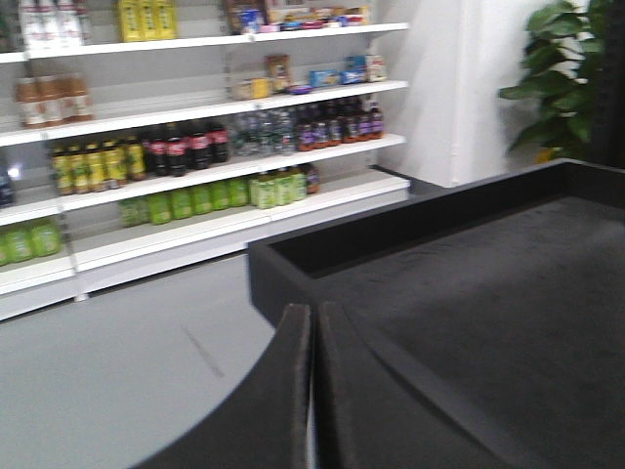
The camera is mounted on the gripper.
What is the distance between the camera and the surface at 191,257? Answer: 2.28 metres
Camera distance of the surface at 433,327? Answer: 0.59 metres
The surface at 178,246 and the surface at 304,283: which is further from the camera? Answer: The surface at 178,246
